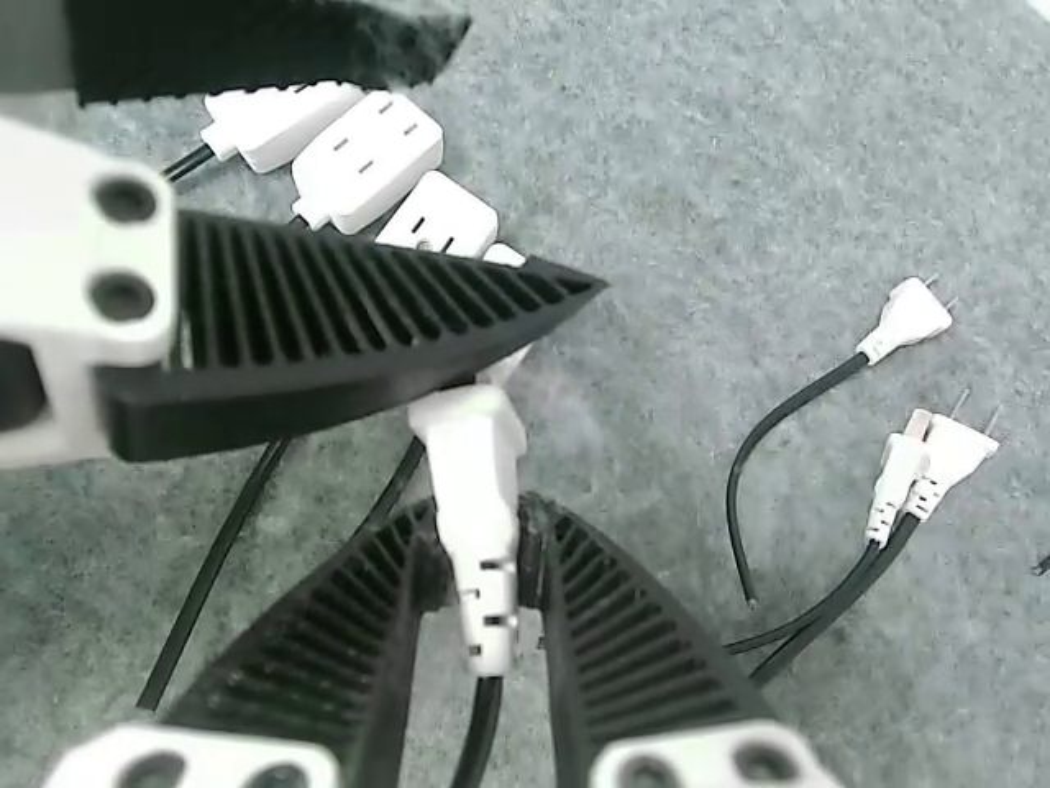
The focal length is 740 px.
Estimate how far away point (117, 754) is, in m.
0.069
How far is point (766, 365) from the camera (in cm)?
27.3
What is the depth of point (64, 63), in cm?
9.7
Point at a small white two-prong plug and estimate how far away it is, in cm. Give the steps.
Location: (913, 316)
Endpoints: (889, 295), (913, 344)
Size in pixels = sqrt((913 - 889)**2 + (344 - 295)**2) = 55 px
Physical size ~ 2.1 cm
Depth = focal length * physical size / size in pixels = 740 * 2.1 / 55 = 28.3 cm
